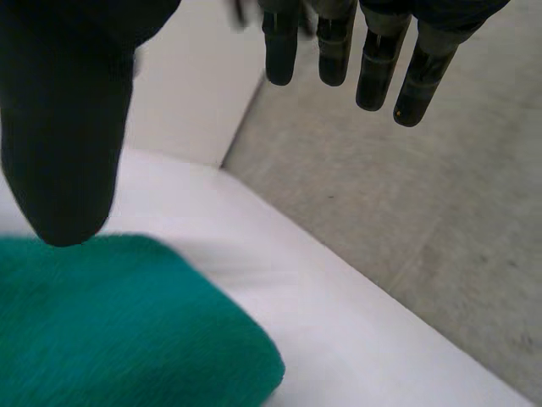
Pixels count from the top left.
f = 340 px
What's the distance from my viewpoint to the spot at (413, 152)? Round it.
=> 26 inches
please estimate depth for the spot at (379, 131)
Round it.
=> 27 inches
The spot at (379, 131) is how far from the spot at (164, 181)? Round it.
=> 18 inches
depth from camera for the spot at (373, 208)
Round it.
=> 27 inches
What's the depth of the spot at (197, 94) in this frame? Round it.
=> 32 inches
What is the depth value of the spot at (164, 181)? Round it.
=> 26 inches
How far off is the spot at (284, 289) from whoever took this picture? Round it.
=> 19 inches
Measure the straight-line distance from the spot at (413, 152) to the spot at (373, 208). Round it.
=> 5 inches
